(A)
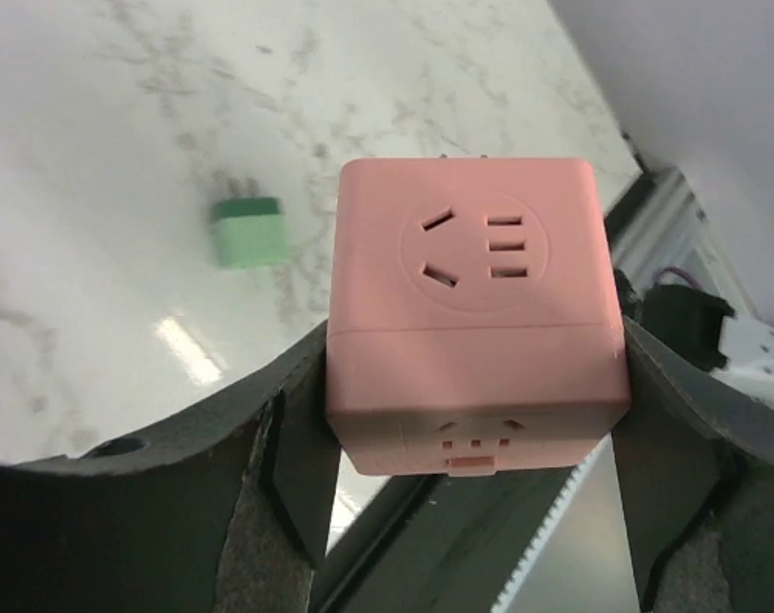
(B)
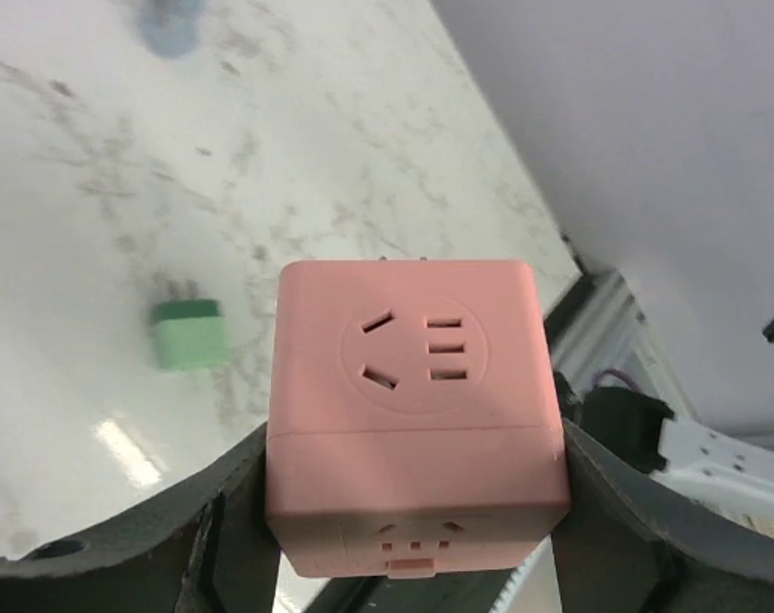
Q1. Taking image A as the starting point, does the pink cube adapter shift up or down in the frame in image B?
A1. Down

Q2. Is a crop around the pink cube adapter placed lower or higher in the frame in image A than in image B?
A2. Higher

